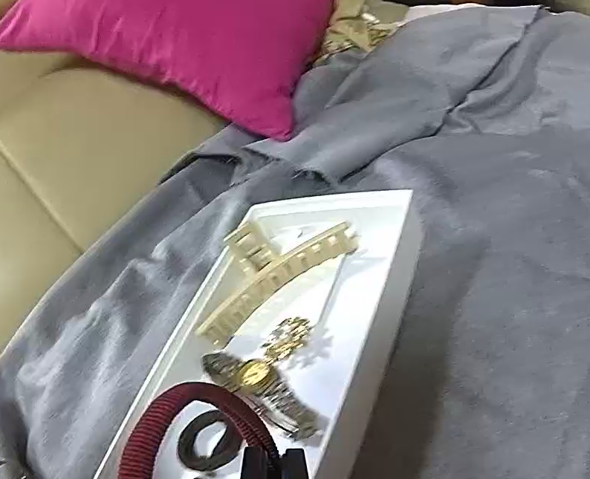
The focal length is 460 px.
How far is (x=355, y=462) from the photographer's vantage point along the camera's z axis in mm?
217

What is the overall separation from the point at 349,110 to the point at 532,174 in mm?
217

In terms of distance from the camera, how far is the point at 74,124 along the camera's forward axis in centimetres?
48.2

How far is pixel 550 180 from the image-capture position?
344 mm

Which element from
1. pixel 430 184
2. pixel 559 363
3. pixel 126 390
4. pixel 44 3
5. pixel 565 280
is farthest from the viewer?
pixel 44 3

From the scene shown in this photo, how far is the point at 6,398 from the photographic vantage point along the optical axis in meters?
0.368

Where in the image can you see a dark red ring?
[171, 456]

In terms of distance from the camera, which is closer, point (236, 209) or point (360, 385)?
point (360, 385)

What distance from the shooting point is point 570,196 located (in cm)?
32.6

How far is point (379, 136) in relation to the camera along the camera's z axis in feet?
1.574

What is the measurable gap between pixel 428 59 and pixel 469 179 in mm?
214

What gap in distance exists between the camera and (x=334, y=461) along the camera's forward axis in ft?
0.646

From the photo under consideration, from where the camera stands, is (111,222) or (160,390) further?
(111,222)

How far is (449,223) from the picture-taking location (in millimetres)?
337

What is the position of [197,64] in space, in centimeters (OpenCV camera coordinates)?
(-9.9, -19.1, 45.8)

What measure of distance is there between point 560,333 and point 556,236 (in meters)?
0.091

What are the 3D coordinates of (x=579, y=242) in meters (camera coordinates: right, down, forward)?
(0.205, -0.009, 0.287)

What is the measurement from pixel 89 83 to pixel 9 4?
22.4 centimetres
